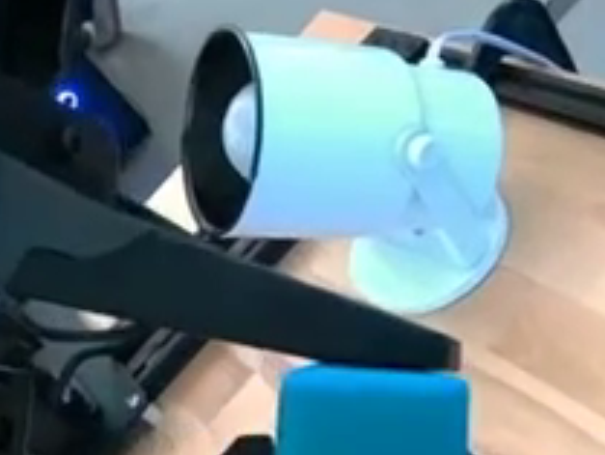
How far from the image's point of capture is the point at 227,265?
11.1 centimetres

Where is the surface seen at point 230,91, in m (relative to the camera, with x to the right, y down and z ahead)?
(-0.039, -0.072, 0.512)

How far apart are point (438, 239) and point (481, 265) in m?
0.030

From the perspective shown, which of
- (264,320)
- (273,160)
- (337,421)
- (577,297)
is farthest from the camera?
(577,297)

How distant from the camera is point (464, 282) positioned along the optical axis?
553mm

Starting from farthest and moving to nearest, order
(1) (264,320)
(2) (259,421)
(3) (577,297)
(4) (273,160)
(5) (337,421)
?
(2) (259,421), (3) (577,297), (4) (273,160), (1) (264,320), (5) (337,421)

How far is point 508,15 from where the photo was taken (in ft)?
2.104

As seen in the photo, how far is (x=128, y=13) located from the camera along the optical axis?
3353mm

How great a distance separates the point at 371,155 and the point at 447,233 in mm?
85

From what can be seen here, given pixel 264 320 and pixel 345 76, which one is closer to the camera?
pixel 264 320

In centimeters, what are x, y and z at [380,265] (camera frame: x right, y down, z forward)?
(4.8, 2.4, 59.5)

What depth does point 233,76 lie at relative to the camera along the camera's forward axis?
0.507 metres

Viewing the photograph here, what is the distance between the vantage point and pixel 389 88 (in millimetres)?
488

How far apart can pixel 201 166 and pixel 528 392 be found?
0.215 m

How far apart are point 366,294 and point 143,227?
484 millimetres

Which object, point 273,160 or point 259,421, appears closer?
point 273,160

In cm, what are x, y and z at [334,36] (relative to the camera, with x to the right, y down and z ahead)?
(2.4, -14.7, 74.9)

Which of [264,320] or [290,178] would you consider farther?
[290,178]

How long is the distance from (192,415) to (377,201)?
21.6cm

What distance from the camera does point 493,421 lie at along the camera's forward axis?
489 mm

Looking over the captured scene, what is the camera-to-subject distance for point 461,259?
0.554 metres

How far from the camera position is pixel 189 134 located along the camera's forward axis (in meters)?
0.533

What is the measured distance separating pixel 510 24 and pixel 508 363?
0.247m
